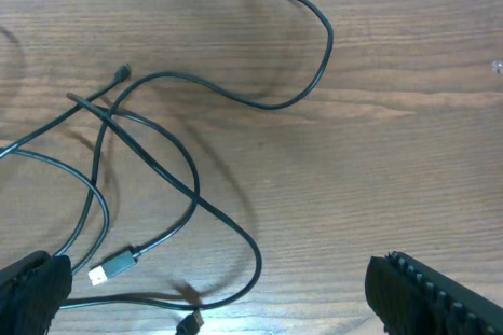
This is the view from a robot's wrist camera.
claw tip to the USB plug seen at <112, 270> distance: 0.229 m
